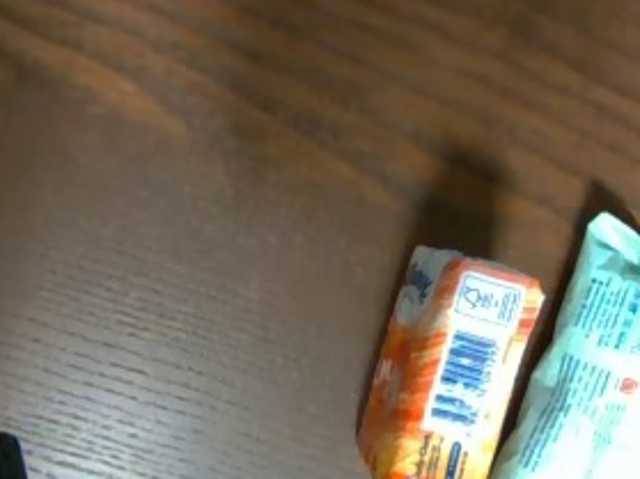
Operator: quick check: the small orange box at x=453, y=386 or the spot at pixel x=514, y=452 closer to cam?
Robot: the small orange box at x=453, y=386
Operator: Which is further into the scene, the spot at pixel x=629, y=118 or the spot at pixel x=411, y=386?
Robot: the spot at pixel x=629, y=118
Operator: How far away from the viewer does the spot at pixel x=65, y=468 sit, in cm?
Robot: 25.0cm
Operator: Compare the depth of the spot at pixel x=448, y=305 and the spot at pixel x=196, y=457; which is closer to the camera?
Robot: the spot at pixel x=448, y=305
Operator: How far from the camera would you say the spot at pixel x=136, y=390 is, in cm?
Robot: 25.0cm
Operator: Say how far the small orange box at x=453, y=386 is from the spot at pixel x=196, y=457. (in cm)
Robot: 9.8cm
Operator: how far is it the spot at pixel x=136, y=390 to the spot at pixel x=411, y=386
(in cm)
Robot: 9.6cm
